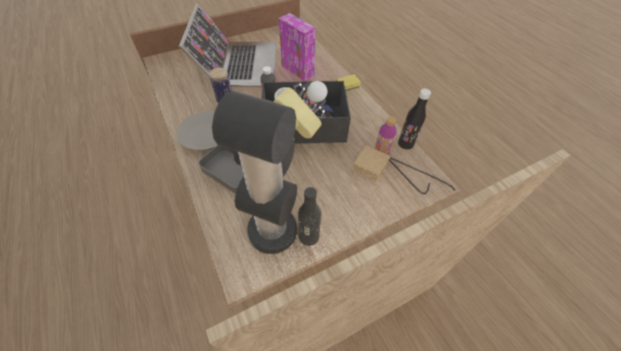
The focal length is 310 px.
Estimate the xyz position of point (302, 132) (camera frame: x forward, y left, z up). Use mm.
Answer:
(858, 21, 118)

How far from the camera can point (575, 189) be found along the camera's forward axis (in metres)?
1.79

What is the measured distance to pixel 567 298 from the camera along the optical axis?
4.666 ft

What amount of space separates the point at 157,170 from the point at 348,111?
128.4cm

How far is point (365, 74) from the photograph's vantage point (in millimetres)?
2404

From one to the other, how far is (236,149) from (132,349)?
1185 millimetres

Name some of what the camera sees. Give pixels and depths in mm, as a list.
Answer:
- bottle (386, 136): 1018 mm
- laptop (226, 52): 1439 mm
- ball (316, 91): 859 mm
- plate (197, 131): 1149 mm

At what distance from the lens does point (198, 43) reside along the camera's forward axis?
126.4cm

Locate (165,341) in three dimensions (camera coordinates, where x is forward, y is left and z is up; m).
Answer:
(1.290, 0.597, -0.684)

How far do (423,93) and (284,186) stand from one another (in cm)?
53.8

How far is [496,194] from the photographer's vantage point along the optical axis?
629 millimetres

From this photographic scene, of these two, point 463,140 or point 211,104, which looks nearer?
point 211,104

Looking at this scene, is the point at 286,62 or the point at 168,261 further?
the point at 168,261

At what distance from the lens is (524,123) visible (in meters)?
2.11

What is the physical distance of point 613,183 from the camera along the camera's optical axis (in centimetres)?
181.9

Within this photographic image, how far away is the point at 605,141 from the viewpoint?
6.639 ft

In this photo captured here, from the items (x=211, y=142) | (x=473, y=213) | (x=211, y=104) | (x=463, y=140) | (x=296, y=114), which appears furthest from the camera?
(x=463, y=140)

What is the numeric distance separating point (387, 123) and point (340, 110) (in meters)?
0.28
